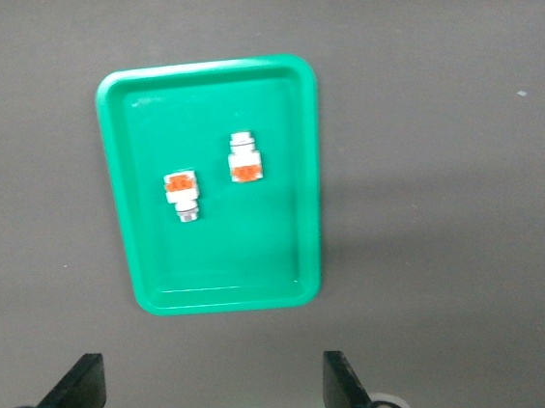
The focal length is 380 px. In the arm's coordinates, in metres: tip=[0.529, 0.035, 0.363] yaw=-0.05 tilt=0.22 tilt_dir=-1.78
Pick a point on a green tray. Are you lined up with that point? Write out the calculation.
Green tray: pixel (217, 260)
Where the gripper would land: (239, 201)
Error right in the picture ≈ -0.033 m
Error up in the picture ≈ -0.089 m
Picture right, in the arm's axes = (cos(yaw), sin(yaw)) = (cos(-0.05), sin(-0.05)) = (0.999, -0.050)
Picture up, in the arm's axes = (-sin(yaw), cos(yaw)) = (0.050, 0.999)
Move = error right × picture right + error up × picture up = -0.033 × (0.999, -0.050) + (-0.089) × (0.050, 0.999) = (-0.037, -0.087) m
Target = tip + move = (0.529, 0.035) + (-0.037, -0.087) = (0.492, -0.052) m
Length of the move = √((-0.037)² + (-0.087)²) = 0.095 m
Lined up (within 0.02 m)? 0.095 ≥ 0.02, so no
